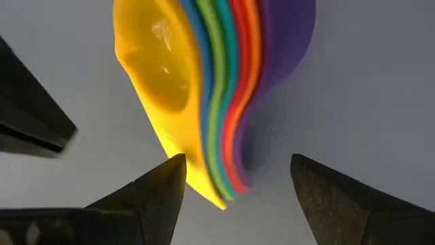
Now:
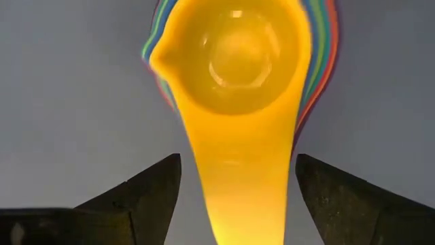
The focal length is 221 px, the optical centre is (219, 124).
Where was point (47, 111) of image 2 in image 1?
[83, 195]
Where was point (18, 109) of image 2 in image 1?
[62, 198]
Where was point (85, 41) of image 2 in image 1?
[97, 129]
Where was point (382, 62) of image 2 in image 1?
[374, 73]
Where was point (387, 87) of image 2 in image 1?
[388, 97]
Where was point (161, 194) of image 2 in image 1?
on the gripper
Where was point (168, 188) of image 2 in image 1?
on the gripper
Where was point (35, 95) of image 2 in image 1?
[71, 183]
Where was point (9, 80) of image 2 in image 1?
[50, 175]
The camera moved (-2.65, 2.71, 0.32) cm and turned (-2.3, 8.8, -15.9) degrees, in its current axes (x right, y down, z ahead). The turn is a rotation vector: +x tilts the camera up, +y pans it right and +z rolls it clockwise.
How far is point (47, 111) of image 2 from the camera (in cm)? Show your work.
In image 1: (83, 195)
Lens distortion: small
Without the rotation = (83, 195) rotated by (2.3, -8.8, 15.9) degrees = (17, 144)
Parallax in y = 144 - 111 = 33 px
Pixels from centre = 144 - 124 = 20 px
Depth = (focal length * move down - pixels from centre * move ahead) / parallax = (221 * 2.71 - 20 * 0.32) / 33 = (598.91 - 6.4) / 33 = 592.51 / 33 = 18.0 cm
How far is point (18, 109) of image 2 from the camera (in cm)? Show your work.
In image 1: (62, 198)
Lens distortion: small
Without the rotation = (62, 198) rotated by (2.3, -8.8, 15.9) degrees = (-10, 141)
Parallax in y = 141 - 109 = 32 px
Pixels from centre = 141 - 124 = 17 px
Depth = (focal length * move down - pixels from centre * move ahead) / parallax = (221 * 2.71 - 17 * 0.32) / 32 = (598.91 - 5.44) / 32 = 593.47 / 32 = 18.5 cm
